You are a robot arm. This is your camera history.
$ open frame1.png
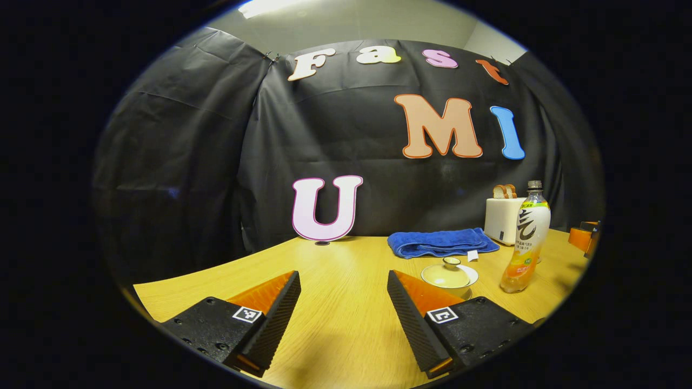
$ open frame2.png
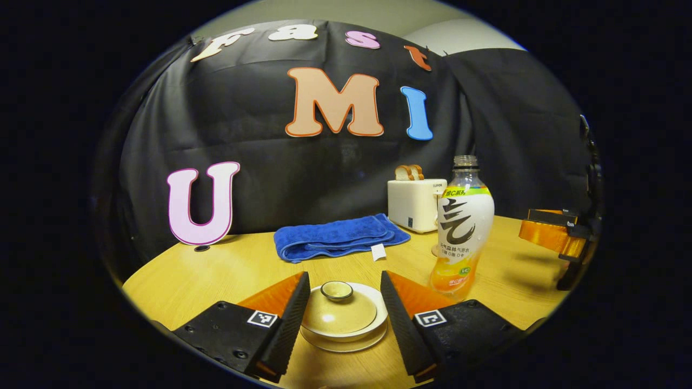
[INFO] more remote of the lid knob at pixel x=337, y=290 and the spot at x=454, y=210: the spot at x=454, y=210
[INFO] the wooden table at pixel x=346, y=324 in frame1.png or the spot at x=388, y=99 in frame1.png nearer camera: the wooden table at pixel x=346, y=324 in frame1.png
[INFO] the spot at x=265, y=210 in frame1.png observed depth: 29.7 in
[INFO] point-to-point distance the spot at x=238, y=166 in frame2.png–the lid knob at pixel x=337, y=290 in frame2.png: 23.5 in
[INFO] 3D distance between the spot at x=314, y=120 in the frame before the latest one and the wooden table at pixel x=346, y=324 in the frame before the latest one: 34.7 in
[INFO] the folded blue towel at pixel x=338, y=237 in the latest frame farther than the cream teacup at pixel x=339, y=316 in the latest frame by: 13.4 in
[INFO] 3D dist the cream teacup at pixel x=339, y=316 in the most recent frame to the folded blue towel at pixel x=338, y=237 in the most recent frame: 13.4 in
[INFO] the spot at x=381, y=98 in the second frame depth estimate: 24.5 in
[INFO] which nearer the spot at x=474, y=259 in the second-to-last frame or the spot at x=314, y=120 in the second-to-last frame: the spot at x=474, y=259 in the second-to-last frame
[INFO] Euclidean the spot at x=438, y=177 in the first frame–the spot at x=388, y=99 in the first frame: 17.7 in
